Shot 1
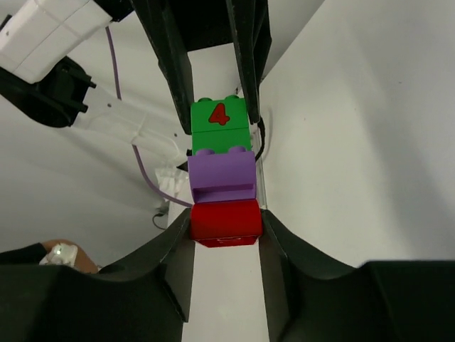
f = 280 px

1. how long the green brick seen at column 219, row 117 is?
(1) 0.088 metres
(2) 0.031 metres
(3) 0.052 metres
2
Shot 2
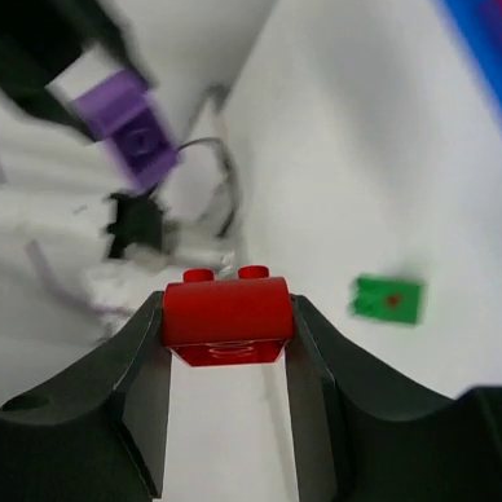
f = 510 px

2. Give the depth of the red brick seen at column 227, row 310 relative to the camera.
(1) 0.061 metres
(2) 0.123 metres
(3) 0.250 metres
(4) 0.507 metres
2
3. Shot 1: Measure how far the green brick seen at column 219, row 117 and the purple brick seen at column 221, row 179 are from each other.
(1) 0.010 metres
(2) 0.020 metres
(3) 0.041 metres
3
